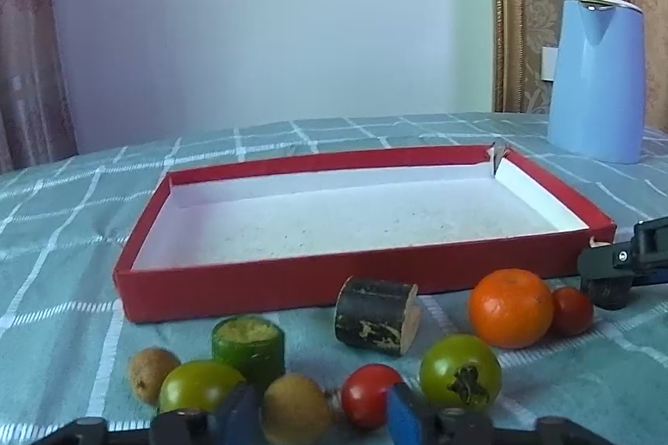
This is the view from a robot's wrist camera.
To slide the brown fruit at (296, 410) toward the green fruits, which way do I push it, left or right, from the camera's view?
Right
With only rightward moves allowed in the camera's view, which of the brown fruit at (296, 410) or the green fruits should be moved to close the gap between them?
The brown fruit
